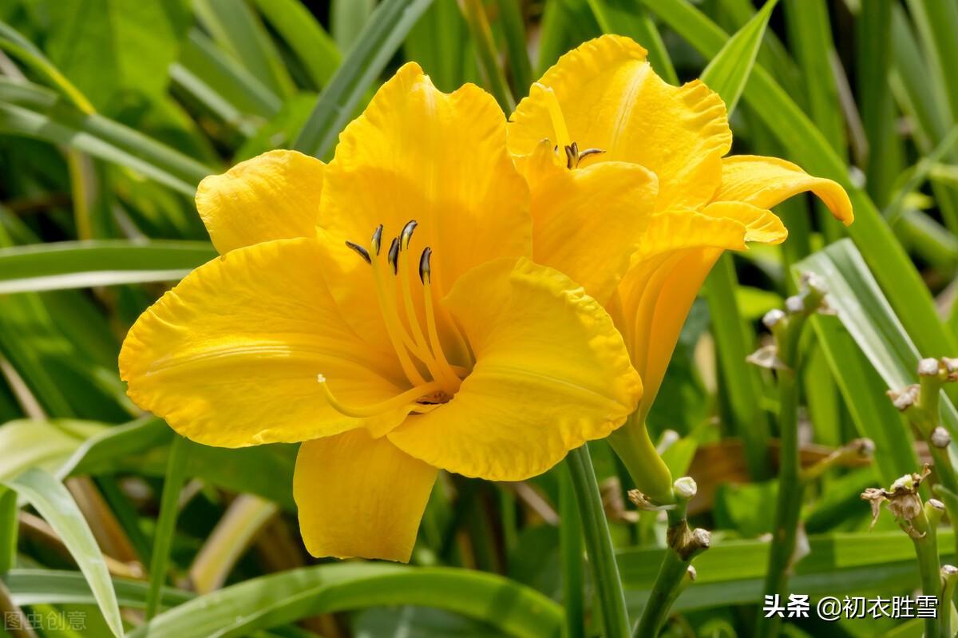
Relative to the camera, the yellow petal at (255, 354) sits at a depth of 264 millimetres.
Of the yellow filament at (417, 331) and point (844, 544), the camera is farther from point (844, 544).
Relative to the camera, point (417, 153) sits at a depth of 265 millimetres.
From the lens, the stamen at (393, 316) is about 261 millimetres away.
